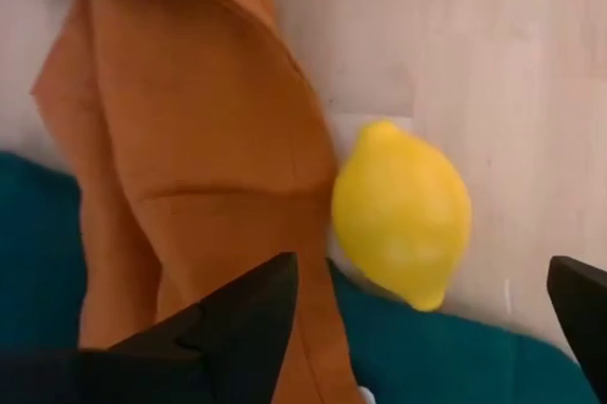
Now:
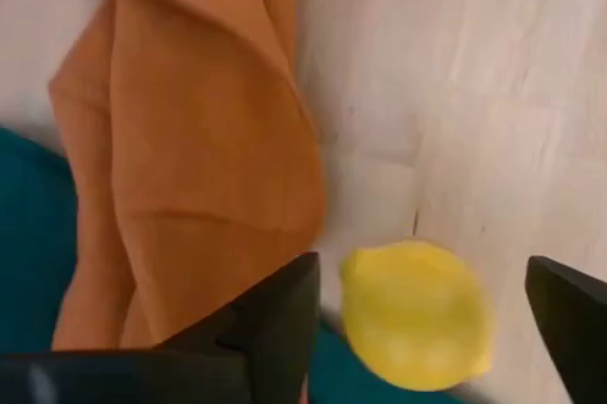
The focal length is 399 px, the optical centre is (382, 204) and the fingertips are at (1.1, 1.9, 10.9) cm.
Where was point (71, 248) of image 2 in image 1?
[80, 259]
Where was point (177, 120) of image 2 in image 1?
[174, 98]
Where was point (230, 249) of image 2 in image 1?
[248, 217]
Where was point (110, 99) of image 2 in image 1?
[100, 90]
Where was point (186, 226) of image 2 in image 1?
[201, 200]
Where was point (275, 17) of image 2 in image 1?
out of view
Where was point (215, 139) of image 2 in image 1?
[215, 111]
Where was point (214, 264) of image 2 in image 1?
[235, 233]
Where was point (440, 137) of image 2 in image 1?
[431, 82]
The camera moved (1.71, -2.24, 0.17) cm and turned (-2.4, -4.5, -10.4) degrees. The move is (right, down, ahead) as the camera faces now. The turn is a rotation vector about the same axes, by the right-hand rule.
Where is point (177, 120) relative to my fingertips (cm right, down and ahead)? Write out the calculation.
Same point in image 1: (174, 98)
Lens distortion: small
With the camera's turn undone = (174, 98) rotated by (2.4, 4.5, 10.4) degrees = (233, 52)
Shift in y = 52 - 120 = -68 px
Pixels from centre = 52 - 204 = -152 px
Depth = (focal length × move down - pixels from centre × move ahead) / shift = (399 × (-2.24) - (-152) × 0.17) / (-68) = (-893.76 - (-25.84)) / (-68) = -867.92 / (-68) = 12.8 cm
Right of the camera = (x - centre x) × depth / focal length = (177 - 382) × 12.8 / 399 = -6.6 cm
Down from the camera = (y - centre y) × depth / focal length = (120 - 204) × 12.8 / 399 = -2.7 cm
Offset = (right, down, depth) - fingertips = (-6.6, -2.7, 12.8) - (1.1, 1.9, 10.9) = (-7.7, -4.6, 1.9) cm
If I closed now, would that point be between the fingertips? no
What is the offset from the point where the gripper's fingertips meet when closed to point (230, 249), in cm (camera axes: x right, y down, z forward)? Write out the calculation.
Same point in image 1: (248, 217)
Lens distortion: small
With the camera's turn undone = (248, 217) rotated by (2.4, 4.5, 10.4) degrees = (283, 179)
Shift in y = 179 - 249 = -70 px
Pixels from centre = 179 - 204 = -25 px
Depth = (focal length × move down - pixels from centre × move ahead) / shift = (399 × (-2.24) - (-25) × 0.17) / (-70) = (-893.76 - (-4.25)) / (-70) = -889.51 / (-70) = 12.7 cm
Right of the camera = (x - centre x) × depth / focal length = (230 - 382) × 12.7 / 399 = -4.8 cm
Down from the camera = (y - centre y) × depth / focal length = (249 - 204) × 12.7 / 399 = 1.4 cm
Offset = (right, down, depth) - fingertips = (-4.8, 1.4, 12.7) - (1.1, 1.9, 10.9) = (-5.9, -0.5, 1.8) cm
If I closed now, would that point be between the fingertips? no
